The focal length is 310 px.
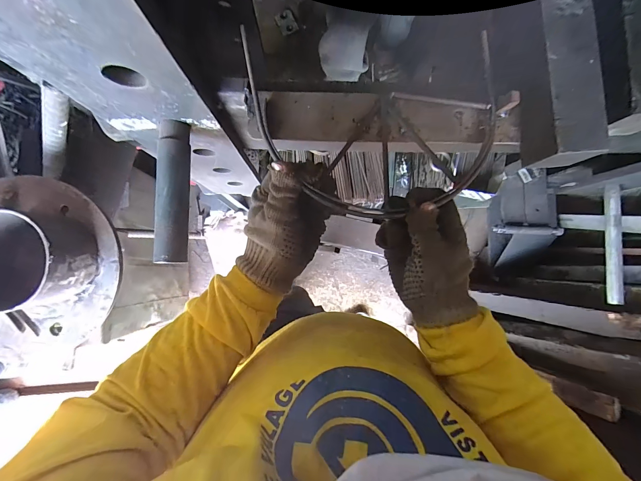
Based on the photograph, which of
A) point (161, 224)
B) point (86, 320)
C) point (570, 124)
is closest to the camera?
point (570, 124)

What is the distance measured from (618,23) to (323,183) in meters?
0.30

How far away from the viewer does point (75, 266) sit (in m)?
0.37

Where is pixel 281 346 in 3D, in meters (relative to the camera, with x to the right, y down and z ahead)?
(-0.041, 0.113, 0.326)

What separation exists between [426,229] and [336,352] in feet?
0.46

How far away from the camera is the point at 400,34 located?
107.1 cm

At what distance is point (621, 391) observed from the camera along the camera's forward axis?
0.73m

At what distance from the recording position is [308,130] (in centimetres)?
31.3

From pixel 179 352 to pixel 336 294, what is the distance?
99.9 cm

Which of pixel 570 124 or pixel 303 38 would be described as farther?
pixel 303 38

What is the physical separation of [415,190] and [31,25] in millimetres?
311

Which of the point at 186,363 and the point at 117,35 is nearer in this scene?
the point at 117,35

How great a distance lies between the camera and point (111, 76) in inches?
10.09

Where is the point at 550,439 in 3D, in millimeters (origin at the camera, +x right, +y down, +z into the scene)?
(195, 169, 260)

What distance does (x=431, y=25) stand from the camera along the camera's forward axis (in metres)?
1.20

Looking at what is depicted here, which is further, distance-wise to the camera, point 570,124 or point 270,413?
point 570,124

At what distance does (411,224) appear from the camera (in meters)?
0.29

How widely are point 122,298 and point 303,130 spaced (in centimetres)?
75.7

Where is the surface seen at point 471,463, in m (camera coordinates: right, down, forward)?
(0.079, 0.116, 0.159)

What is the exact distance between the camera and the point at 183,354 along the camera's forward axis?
287 mm

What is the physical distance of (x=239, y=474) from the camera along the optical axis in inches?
6.71

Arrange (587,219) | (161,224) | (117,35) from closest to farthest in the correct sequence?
(117,35) → (161,224) → (587,219)

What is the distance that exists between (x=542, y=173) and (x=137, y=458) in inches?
41.21
